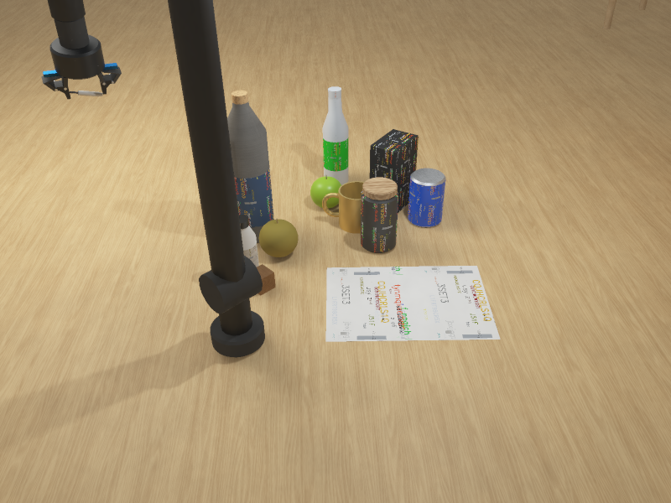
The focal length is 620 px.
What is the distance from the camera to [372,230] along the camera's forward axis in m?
1.227

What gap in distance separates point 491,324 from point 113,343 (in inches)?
25.81

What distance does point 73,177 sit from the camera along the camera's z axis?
61.06 inches

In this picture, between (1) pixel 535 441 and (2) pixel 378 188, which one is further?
(2) pixel 378 188

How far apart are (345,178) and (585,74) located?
3.617 feet

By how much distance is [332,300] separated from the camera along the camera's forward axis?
1144mm

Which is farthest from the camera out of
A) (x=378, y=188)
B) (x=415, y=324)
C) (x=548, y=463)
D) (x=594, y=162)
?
(x=594, y=162)

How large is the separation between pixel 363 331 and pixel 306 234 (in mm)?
326

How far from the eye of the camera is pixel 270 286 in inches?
45.95

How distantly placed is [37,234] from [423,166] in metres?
0.917

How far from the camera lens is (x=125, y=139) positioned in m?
1.727

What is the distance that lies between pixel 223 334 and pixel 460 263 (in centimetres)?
49.4

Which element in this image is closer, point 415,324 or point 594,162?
point 415,324

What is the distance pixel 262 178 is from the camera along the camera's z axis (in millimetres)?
1226

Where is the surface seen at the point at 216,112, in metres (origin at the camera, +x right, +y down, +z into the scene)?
(-0.154, -0.180, 0.802)

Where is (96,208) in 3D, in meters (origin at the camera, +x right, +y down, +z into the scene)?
(-0.552, -0.100, 1.427)

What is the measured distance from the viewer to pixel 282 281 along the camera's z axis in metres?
1.194

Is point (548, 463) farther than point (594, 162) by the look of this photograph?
No

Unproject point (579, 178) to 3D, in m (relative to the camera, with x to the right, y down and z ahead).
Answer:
(0.594, -0.176, 1.503)

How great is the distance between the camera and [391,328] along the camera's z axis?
1080 millimetres

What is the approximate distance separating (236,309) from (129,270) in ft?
1.155

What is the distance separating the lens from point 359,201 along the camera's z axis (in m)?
1.278

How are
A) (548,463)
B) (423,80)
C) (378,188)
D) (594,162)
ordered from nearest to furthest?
(548,463) < (378,188) < (594,162) < (423,80)
